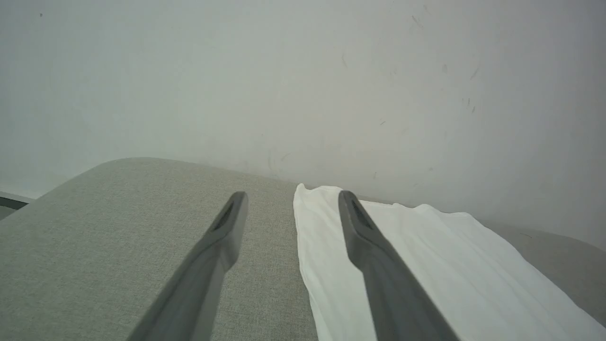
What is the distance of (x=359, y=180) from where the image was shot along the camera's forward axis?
59.2 centimetres

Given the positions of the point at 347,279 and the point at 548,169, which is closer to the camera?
the point at 347,279

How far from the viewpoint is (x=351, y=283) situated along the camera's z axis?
9.40 inches

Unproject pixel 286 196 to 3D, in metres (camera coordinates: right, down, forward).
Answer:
(-0.024, 0.052, 0.384)

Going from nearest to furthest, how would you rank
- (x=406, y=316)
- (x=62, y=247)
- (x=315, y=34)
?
(x=406, y=316), (x=62, y=247), (x=315, y=34)

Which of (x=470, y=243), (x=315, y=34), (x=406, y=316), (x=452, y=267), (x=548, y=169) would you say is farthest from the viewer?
(x=548, y=169)

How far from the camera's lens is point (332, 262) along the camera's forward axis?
0.262m

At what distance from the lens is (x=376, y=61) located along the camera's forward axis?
467 mm

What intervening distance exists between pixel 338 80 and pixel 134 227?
429 mm

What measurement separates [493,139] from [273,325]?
1.984 ft

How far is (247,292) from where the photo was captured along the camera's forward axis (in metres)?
0.217

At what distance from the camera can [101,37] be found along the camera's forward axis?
1.551 feet

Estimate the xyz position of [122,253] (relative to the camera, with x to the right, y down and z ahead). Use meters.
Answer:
(-0.182, 0.091, 0.234)

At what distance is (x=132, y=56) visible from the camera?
1.603ft

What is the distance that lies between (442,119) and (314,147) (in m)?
0.292

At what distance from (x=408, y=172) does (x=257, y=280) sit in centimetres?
47.3

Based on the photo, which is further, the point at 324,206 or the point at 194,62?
the point at 194,62

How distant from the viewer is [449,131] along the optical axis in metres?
0.523

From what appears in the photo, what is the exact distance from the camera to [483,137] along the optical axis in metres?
0.525

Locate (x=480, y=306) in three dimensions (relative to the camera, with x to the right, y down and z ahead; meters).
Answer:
(0.191, 0.151, 0.239)

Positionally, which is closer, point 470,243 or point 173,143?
point 470,243

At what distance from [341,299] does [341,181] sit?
1.273 ft

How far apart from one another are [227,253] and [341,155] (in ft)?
1.658
